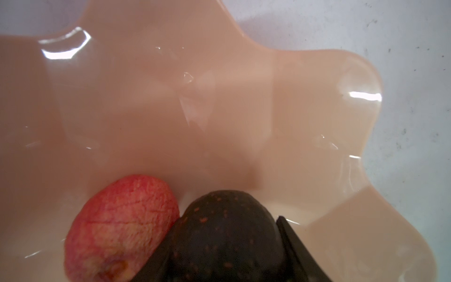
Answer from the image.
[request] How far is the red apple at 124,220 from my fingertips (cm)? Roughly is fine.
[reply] About 5 centimetres from the red apple at 124,220.
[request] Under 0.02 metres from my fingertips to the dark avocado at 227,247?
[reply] no
